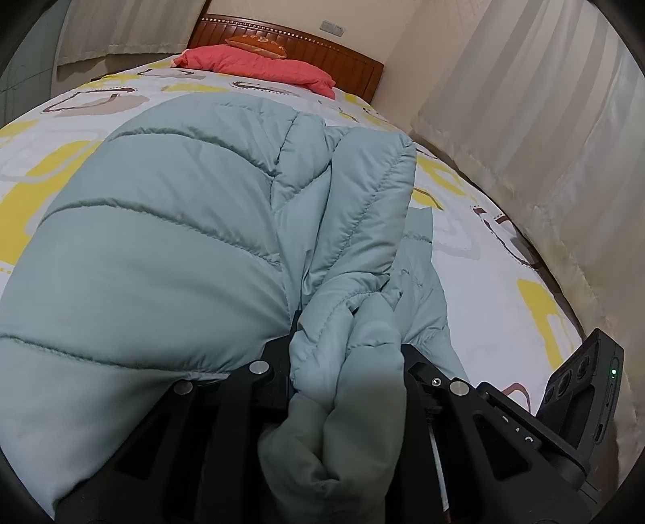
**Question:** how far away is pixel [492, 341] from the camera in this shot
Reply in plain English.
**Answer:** I'd say 21.4 cm.

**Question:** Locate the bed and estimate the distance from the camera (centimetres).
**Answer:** [503, 258], 38.9 cm

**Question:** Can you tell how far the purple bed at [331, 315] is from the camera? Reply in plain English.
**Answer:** The camera can't see the purple bed from here.

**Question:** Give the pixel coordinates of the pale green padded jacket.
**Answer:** [169, 225]

